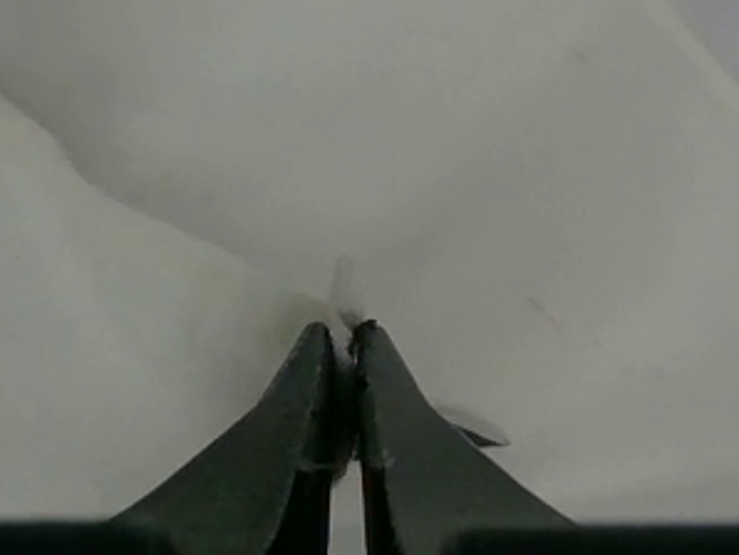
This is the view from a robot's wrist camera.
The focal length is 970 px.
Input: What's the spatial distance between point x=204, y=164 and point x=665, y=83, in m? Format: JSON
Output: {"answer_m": 0.146}
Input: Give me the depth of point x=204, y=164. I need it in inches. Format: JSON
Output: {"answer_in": 9.5}
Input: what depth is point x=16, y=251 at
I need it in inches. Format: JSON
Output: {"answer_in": 8.8}
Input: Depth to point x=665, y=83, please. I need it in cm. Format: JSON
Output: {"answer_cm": 29.5}
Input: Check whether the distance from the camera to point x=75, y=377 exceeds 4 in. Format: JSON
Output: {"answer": true}
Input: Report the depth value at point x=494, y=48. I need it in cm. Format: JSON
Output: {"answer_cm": 27.3}
